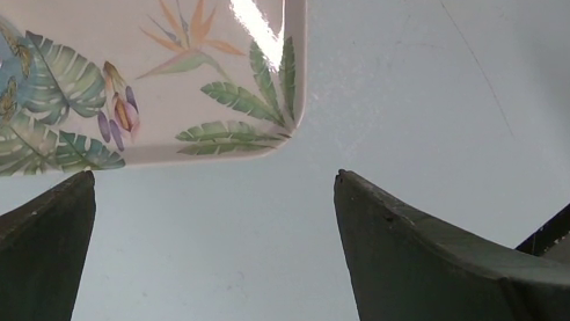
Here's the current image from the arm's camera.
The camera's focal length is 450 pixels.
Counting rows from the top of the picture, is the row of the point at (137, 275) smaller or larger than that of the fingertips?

larger

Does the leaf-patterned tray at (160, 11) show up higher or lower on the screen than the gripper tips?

higher

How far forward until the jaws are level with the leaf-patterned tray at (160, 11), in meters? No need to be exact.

0.18

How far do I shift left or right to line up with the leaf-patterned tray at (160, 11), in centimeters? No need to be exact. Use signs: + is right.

-4

